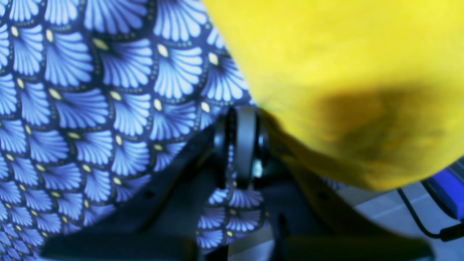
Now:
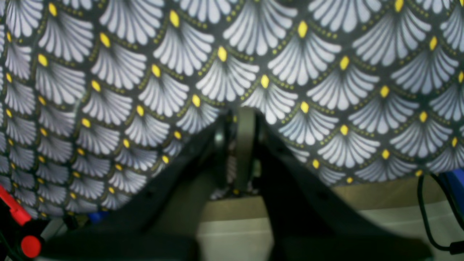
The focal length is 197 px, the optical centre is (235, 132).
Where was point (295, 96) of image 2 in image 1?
hidden
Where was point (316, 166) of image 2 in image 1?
hidden
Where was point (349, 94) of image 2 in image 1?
hidden
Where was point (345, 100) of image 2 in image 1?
hidden
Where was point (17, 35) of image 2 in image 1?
out of view
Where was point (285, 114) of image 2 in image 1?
hidden
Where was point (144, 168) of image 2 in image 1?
out of view
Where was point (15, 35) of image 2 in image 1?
out of view
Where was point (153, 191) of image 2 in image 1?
on the gripper
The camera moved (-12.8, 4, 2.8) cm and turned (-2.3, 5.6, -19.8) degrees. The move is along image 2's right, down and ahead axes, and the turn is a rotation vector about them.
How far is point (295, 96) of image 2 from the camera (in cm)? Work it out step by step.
Same point in image 1: hidden, so can't triangulate
Depth by eye ≈ 10.4 cm
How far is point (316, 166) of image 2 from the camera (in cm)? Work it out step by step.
Same point in image 1: hidden, so can't triangulate
Depth by eye ≈ 12.5 cm
